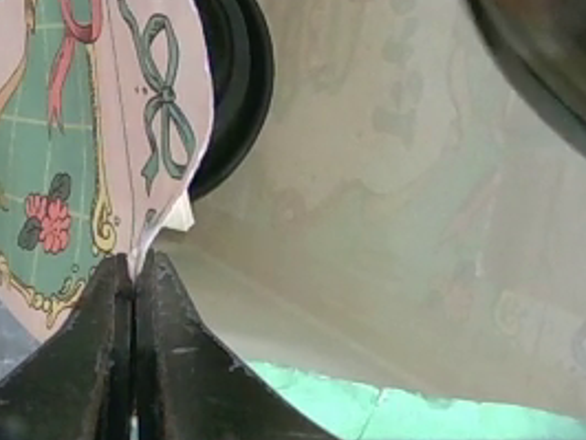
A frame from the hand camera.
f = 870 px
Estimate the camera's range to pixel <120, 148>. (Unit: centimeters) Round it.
I'd estimate 15 cm.
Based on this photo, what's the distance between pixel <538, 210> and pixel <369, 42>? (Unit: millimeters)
It's about 86 mm.
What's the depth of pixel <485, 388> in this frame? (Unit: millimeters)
206 mm from the camera.
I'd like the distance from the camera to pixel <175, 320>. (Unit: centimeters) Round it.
Somewhere near 11 cm.
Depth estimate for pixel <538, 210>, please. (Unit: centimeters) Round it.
Estimated at 21 cm.
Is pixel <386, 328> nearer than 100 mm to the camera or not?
no
